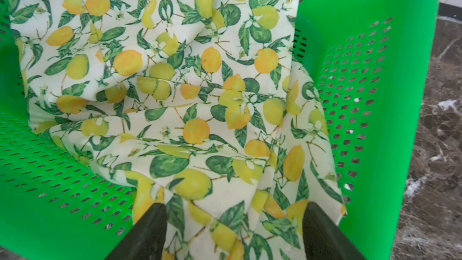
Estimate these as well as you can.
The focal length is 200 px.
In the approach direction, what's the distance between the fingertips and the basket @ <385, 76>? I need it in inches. 2.2 in ahead.
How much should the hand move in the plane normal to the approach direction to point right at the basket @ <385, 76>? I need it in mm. You'd move 94 mm to the right and 44 mm up.
